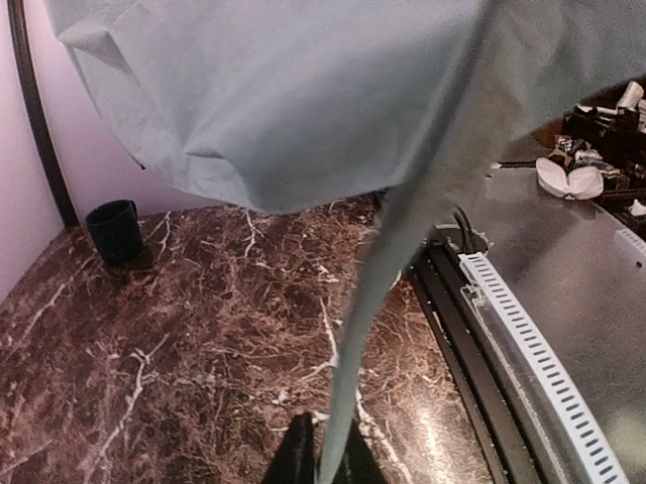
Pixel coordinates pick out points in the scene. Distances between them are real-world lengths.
Distance of the point at <268, 363> relative to the point at <417, 334>? Tell me briefly.
Answer:
I get 0.164 metres.
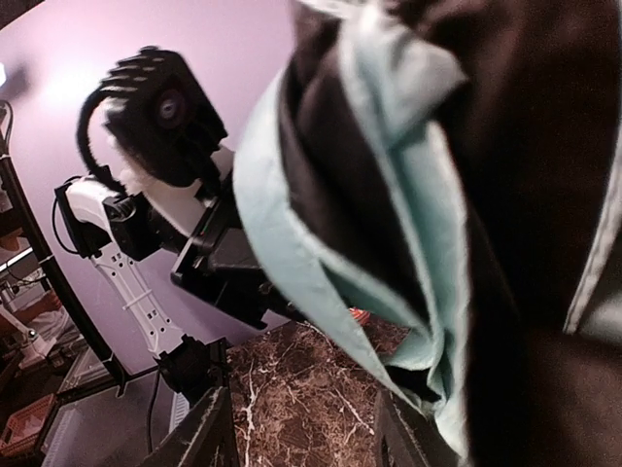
Distance of the point at <163, 157> relative to the point at <119, 224>? Tell me briefly.
Answer:
I get 0.164 metres.
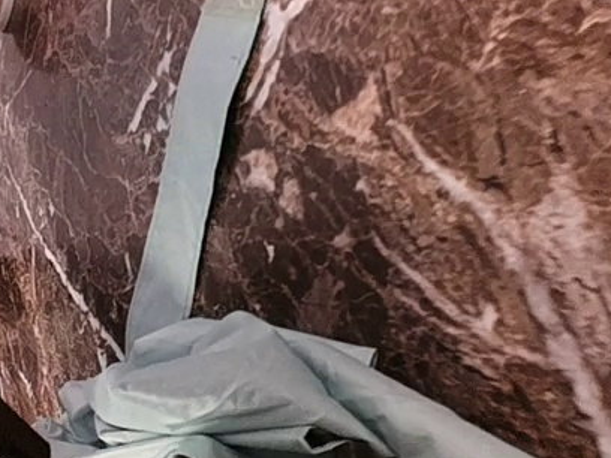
Distance of the point at <90, 339> relative to the point at <536, 50>? Tell me briefly.
Answer:
I get 0.213 metres.
